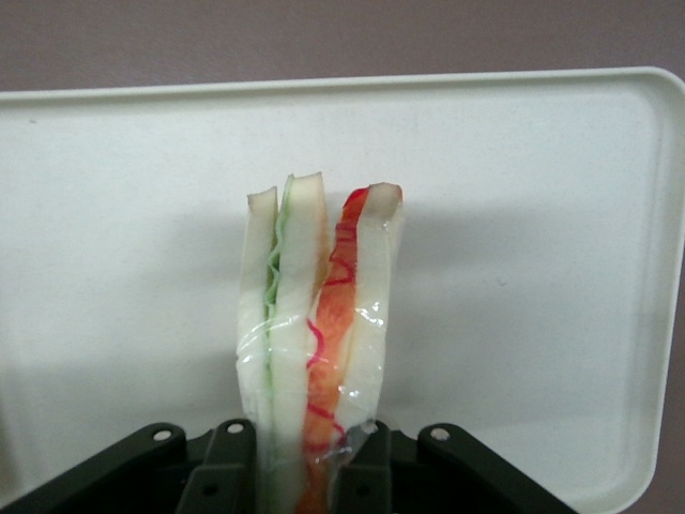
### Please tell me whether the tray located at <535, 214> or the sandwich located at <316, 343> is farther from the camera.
tray

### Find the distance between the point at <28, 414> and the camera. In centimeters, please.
21.7

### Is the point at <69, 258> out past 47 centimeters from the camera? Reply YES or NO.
NO.

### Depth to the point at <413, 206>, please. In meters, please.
0.214

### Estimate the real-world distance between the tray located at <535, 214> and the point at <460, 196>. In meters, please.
0.044

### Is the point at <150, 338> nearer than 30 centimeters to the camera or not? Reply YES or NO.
YES.

